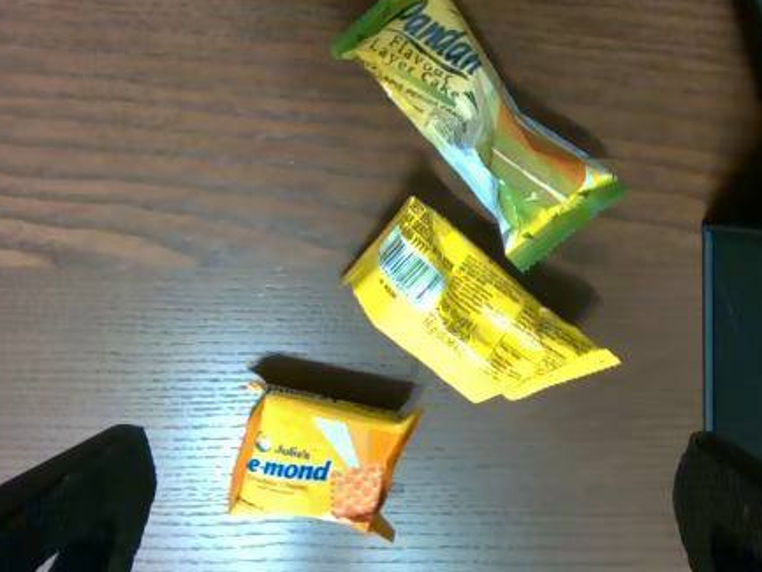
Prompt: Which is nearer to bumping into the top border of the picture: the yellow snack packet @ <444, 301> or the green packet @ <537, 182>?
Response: the green packet

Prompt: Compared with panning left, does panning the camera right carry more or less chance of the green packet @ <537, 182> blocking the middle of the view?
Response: more

